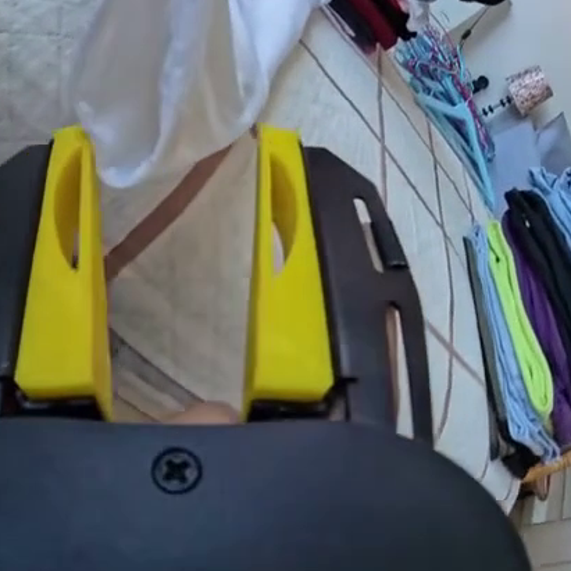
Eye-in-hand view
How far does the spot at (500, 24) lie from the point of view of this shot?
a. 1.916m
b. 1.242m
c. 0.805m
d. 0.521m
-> a
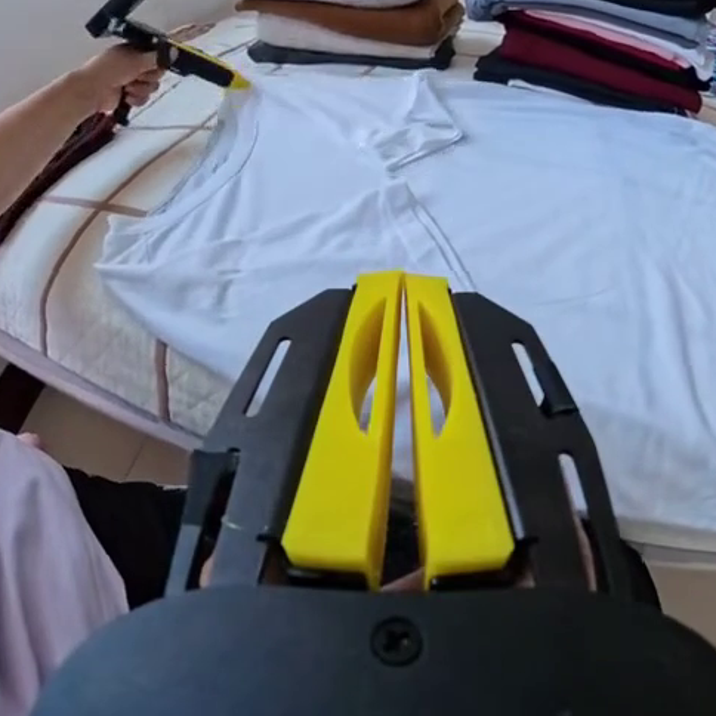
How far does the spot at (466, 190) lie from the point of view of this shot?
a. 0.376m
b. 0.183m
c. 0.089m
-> a
